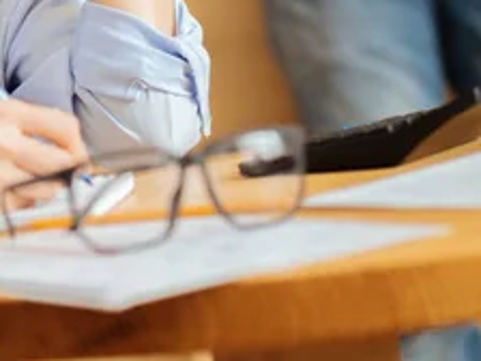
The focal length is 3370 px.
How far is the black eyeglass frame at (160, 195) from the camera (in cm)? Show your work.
Endpoints: (5, 224), (306, 165)
Real size: about 16.3 cm
Size in pixels = sqrt((306 - 5)^2 + (224 - 165)^2) = 307 px
Distance = focal length * real size / size in pixels = 3370 * 16.3 / 307 = 178.9 cm
